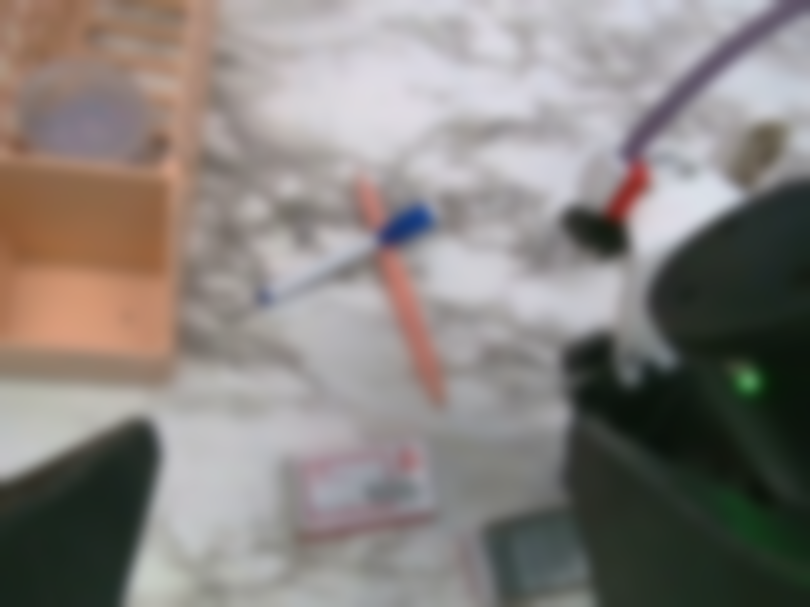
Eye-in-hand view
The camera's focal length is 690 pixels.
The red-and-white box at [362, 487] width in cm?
3.8cm.

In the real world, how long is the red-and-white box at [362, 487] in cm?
7.0cm.

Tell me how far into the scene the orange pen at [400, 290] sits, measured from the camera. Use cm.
37.4cm.

